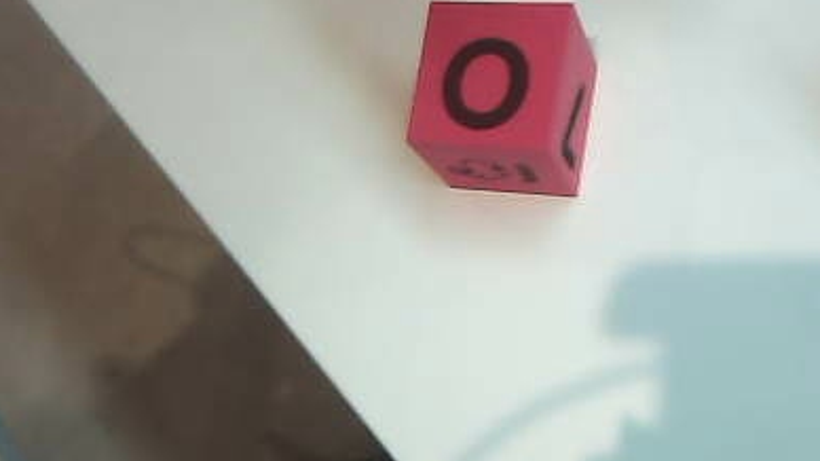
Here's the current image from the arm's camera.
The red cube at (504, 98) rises five centimetres from the work surface.
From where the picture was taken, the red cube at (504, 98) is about thirty-one centimetres away.
